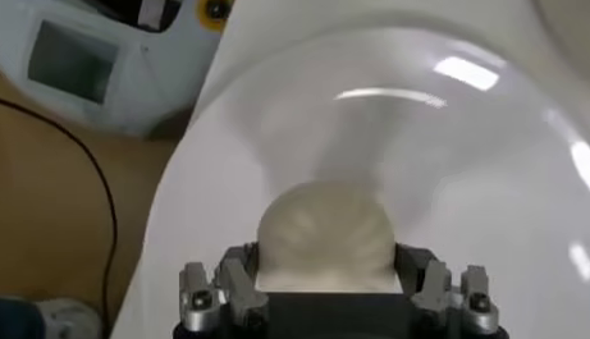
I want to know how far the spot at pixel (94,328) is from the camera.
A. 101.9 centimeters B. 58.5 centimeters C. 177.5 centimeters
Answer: A
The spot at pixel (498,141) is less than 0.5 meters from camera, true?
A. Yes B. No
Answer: A
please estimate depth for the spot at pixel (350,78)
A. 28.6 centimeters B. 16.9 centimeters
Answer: A
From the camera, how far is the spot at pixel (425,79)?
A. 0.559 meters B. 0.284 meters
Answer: B
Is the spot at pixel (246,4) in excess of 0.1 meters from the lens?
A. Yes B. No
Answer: A
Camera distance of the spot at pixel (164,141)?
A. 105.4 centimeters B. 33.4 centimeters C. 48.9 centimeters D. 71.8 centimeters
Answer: A
